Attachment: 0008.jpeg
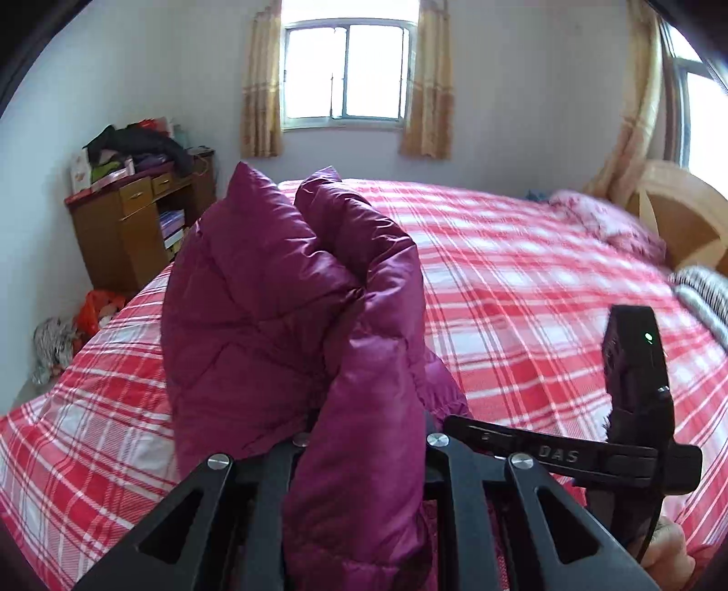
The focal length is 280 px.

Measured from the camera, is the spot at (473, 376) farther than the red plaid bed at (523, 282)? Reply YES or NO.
NO
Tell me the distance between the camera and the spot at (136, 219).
1109 millimeters
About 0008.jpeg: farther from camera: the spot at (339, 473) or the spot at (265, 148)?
the spot at (265, 148)
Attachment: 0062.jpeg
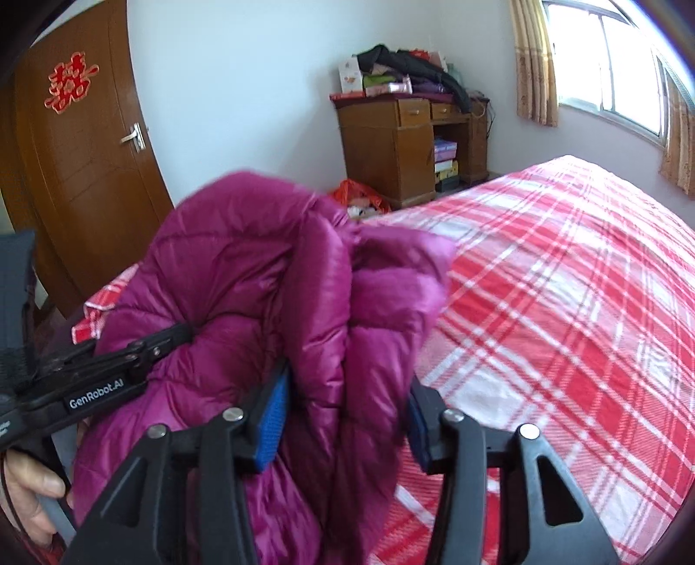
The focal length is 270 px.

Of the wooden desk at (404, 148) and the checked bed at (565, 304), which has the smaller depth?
the checked bed
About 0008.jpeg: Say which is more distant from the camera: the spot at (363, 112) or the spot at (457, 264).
the spot at (363, 112)
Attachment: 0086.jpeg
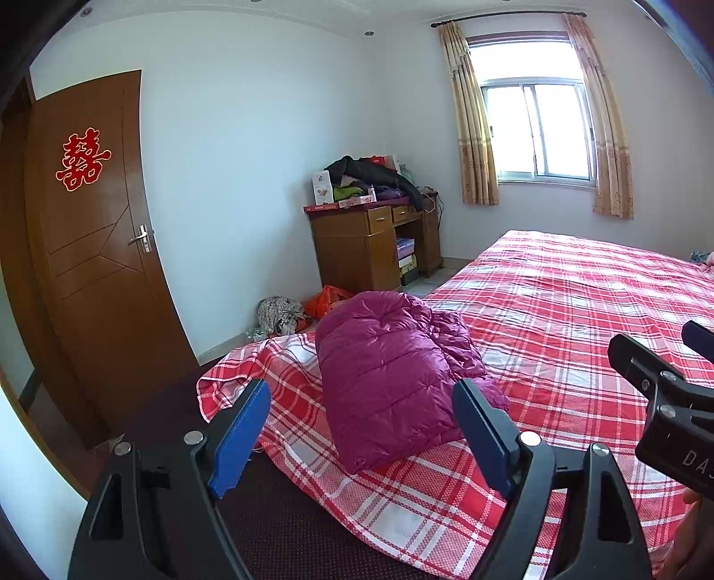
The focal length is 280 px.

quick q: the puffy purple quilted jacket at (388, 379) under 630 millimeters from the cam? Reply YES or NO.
YES
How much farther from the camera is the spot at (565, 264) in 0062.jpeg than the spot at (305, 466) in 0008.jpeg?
164 millimeters
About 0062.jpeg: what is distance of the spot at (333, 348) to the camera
105 millimeters
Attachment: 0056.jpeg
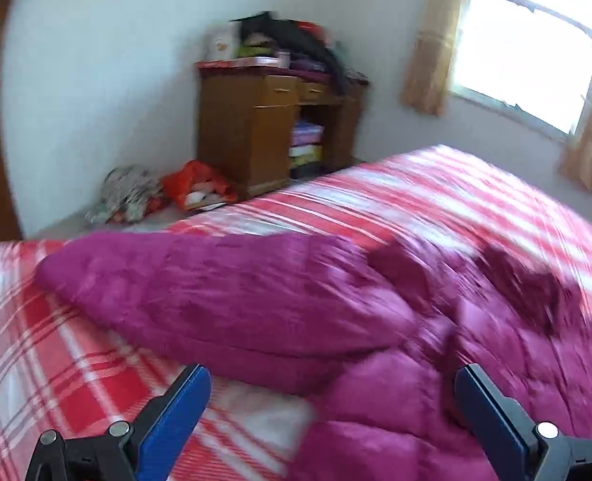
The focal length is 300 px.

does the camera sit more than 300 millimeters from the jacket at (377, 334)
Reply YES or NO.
NO
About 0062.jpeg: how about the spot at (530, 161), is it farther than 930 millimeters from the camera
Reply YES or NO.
YES
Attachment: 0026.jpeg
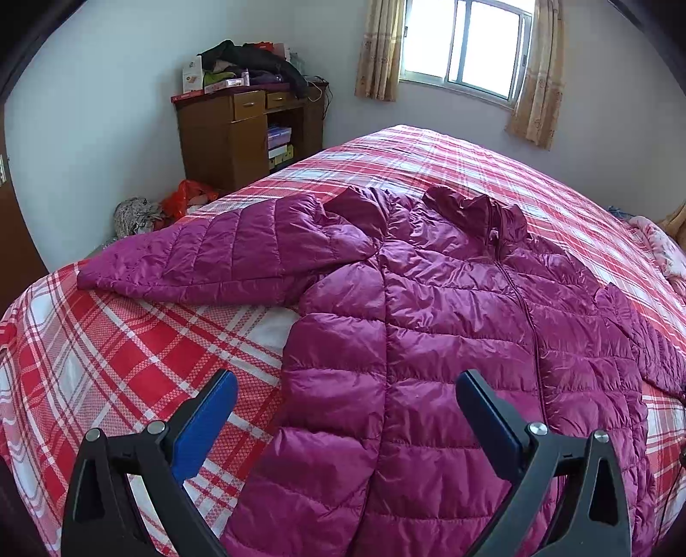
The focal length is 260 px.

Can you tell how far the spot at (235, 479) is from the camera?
135 millimeters
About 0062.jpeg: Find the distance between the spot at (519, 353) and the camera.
169 millimeters
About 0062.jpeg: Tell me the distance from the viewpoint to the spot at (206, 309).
163 millimeters
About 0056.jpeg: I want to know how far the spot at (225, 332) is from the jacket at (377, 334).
106 millimeters
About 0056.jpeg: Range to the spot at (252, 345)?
186 millimeters
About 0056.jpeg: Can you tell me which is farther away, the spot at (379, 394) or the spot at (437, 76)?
the spot at (437, 76)
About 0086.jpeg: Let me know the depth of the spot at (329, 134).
2048 millimeters
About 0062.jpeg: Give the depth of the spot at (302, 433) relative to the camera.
97 millimeters
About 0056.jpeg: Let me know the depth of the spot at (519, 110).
1478 millimeters
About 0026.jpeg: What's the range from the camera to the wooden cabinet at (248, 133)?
1323 millimeters
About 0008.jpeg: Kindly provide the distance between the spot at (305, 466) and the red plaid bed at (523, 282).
535 millimeters
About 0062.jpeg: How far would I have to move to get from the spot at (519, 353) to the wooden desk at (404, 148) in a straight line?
1503 millimeters
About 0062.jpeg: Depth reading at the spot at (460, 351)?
181 millimeters
